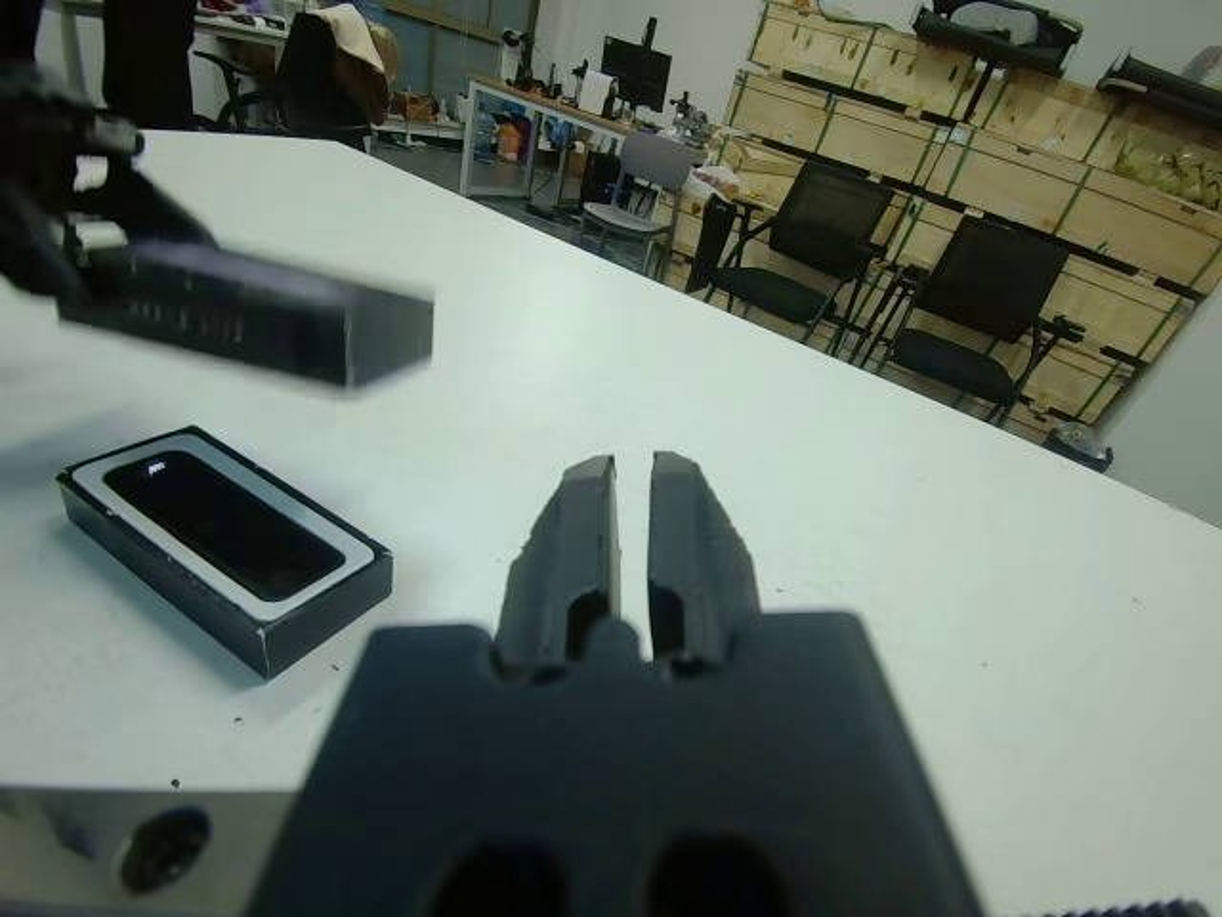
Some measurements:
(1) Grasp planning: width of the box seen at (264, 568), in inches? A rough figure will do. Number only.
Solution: 2
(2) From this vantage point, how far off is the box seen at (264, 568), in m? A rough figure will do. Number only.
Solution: 0.18
